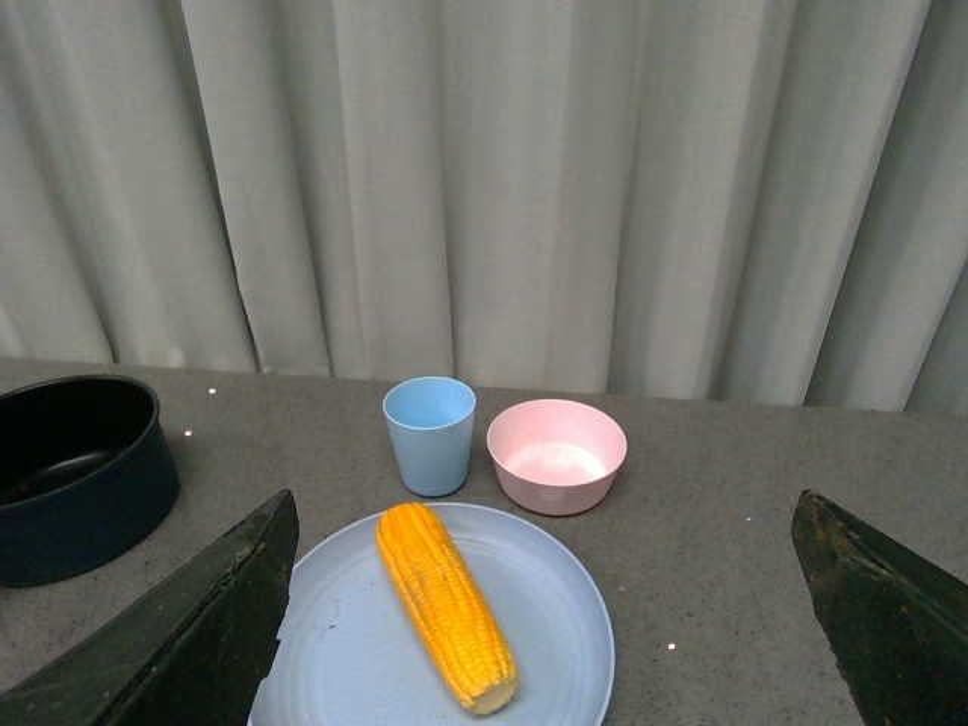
Judging by the wrist camera, the tool tip reaches alignment with the corn by moving down.
Aligning the TCP with the corn requires a shift to the left.
The fingertips would draw level with the corn after a forward move of 7 inches.
